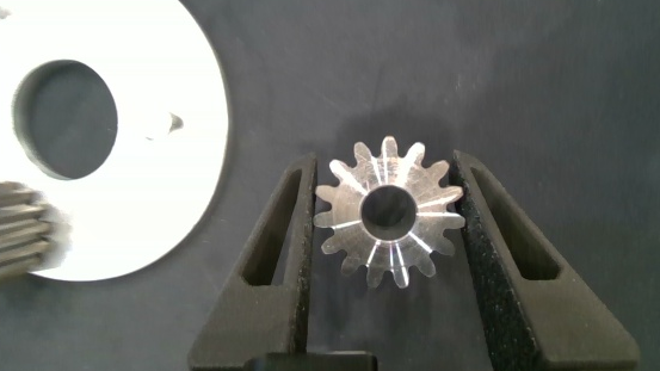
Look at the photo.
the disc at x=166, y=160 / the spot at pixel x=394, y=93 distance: 97 millimetres
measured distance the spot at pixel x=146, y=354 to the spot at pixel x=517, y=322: 173 millimetres
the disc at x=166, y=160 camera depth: 163 millimetres
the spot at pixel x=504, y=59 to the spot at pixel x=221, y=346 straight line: 140 millimetres
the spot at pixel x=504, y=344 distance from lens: 77 millimetres
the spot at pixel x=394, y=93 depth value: 154 millimetres
